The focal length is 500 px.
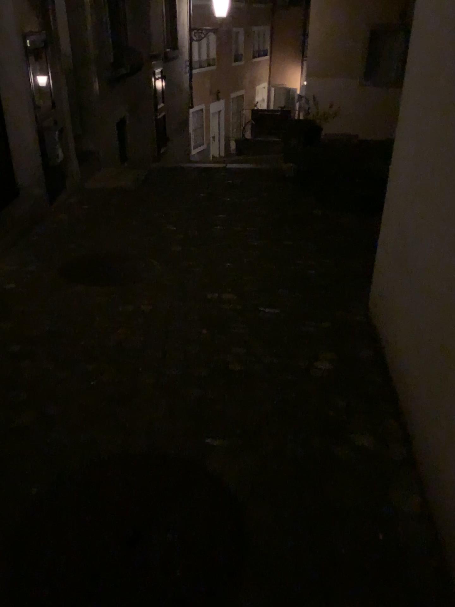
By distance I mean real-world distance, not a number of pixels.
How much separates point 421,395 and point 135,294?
6.30 ft

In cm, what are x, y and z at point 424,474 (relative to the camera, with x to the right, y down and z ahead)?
(67, 60, 171)

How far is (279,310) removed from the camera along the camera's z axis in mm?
3020

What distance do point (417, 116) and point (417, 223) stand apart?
1.46 feet

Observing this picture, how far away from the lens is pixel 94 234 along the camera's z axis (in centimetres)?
433

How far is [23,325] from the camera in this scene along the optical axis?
2.72 metres

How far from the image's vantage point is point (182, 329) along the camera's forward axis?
9.04 feet

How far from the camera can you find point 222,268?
3.67 metres

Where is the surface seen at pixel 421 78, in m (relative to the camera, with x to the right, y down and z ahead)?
(0.77, -0.86, 1.98)

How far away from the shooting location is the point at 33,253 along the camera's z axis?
149 inches

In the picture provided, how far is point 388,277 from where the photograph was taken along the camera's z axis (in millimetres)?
2406

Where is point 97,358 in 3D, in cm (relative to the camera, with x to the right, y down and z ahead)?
(-63, 30, 245)

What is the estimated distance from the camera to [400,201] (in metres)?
2.24

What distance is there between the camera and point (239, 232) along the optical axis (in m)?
4.55
